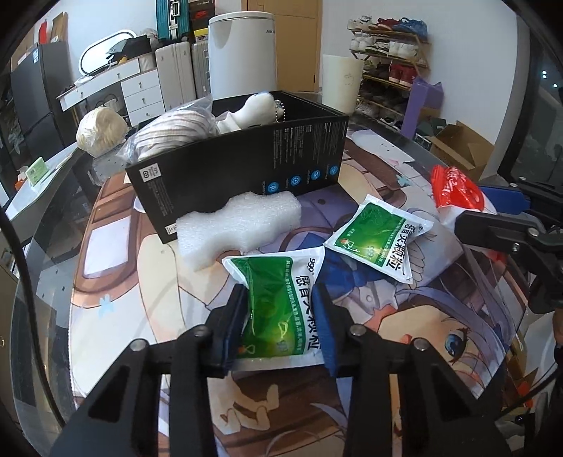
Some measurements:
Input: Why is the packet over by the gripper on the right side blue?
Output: It's red and white, not blue.
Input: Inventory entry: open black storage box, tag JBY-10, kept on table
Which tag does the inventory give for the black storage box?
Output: JBY-10
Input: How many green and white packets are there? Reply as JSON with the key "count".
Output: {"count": 2}
Input: From the spot at (254, 188), how far is the spot at pixel (253, 109)? I need it in cm.
Output: Going straight from the spot at (254, 188) to the spot at pixel (253, 109) covers 9.4 centimeters.
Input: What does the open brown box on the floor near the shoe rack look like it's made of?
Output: Cardboard
Input: distance camera the green medicine packet at pixel (278, 306)
I need it in cm.
Output: The green medicine packet at pixel (278, 306) sits 11.2 centimeters from the camera.
